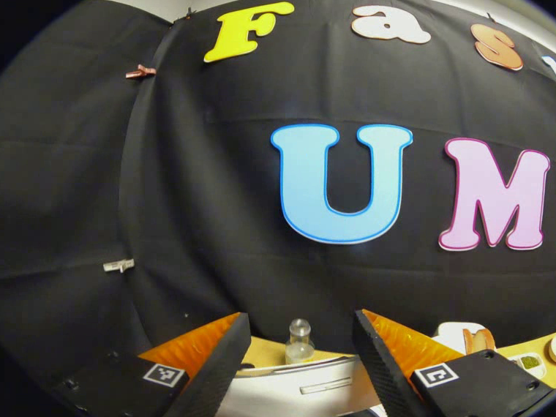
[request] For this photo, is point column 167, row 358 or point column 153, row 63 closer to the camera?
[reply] Point column 167, row 358.
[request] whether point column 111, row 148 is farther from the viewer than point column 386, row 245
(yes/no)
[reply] Yes.
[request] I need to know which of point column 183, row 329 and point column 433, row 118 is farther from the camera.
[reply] Point column 183, row 329.
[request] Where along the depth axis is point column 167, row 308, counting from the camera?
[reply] Roughly 66.9 cm.
